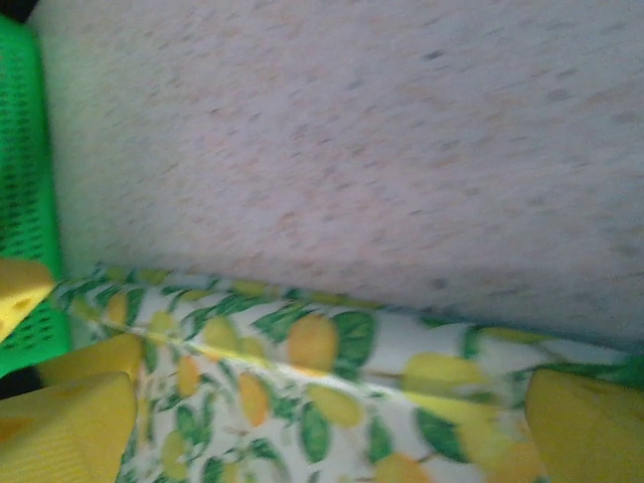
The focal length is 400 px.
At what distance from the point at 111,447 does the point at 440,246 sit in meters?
0.100

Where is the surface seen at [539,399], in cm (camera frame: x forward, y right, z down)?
(8.8, 4.9, 3.5)

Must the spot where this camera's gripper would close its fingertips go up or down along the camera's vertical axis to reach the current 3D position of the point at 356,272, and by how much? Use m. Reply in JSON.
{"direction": "up", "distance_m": 0.025}

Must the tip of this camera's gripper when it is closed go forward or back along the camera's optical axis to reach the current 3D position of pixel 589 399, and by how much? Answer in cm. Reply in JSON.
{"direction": "back", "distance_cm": 1.9}

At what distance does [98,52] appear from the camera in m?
0.267

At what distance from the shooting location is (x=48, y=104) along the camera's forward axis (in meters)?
0.332

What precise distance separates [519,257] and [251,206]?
11.2 cm

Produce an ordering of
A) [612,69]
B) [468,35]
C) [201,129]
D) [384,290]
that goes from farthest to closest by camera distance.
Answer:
1. [201,129]
2. [384,290]
3. [468,35]
4. [612,69]

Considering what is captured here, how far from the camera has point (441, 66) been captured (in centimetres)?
11.8

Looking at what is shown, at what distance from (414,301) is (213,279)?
10.8 cm

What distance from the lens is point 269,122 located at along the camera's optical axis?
0.543 feet

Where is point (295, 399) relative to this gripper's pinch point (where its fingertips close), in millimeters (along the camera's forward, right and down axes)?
(63, -13, 27)

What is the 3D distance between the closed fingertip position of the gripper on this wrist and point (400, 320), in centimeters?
3.8

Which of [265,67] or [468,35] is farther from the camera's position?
[265,67]

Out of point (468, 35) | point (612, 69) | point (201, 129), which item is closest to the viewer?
point (612, 69)

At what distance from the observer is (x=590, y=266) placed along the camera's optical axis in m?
0.097

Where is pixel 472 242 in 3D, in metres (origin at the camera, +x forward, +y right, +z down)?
(0.115, 0.044, -0.001)

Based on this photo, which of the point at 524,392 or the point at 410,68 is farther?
the point at 410,68

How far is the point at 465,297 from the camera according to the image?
11.8cm

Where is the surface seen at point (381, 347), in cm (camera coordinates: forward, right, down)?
(11.6, 1.7, 3.0)

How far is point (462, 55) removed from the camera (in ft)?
0.374

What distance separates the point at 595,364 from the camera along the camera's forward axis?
9.1 centimetres

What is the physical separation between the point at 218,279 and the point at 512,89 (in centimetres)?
14.7

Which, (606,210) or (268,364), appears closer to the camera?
(606,210)

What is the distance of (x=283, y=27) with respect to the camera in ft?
0.517

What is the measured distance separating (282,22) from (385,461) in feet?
0.550

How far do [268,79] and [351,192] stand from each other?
2.55 inches
